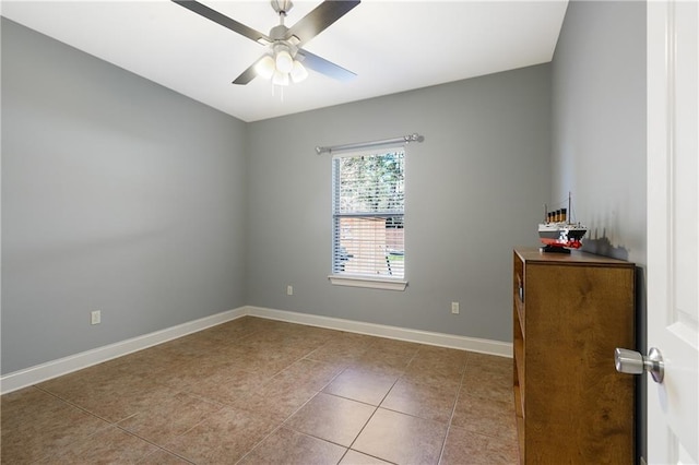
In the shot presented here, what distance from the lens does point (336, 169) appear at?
145 inches

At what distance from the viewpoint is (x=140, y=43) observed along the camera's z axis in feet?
7.97

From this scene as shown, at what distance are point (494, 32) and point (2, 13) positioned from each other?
353 centimetres

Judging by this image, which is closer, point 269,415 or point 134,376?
point 269,415

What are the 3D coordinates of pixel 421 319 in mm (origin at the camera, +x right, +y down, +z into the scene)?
(754, 915, 3152)

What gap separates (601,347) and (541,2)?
2.16 m

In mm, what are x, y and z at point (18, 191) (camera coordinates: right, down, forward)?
(-2438, -301, 2201)

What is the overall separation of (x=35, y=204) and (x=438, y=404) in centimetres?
332

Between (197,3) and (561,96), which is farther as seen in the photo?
(561,96)

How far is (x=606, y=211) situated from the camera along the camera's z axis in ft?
4.31

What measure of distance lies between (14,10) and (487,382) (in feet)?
14.2

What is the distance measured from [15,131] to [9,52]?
0.55 meters

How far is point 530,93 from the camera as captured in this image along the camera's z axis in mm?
2725

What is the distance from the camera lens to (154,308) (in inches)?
122

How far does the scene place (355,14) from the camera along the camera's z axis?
2.07 m

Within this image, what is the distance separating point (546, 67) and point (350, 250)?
262cm

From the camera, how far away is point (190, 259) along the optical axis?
11.4ft

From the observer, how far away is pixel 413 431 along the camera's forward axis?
1768 millimetres

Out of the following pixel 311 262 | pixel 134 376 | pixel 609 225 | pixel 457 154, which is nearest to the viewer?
pixel 609 225

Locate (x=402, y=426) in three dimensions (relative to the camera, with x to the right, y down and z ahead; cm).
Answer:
(32, 118, 182)

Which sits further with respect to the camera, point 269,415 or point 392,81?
point 392,81

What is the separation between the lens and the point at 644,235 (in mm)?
952

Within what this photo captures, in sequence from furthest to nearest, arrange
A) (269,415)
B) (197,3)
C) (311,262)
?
(311,262)
(269,415)
(197,3)
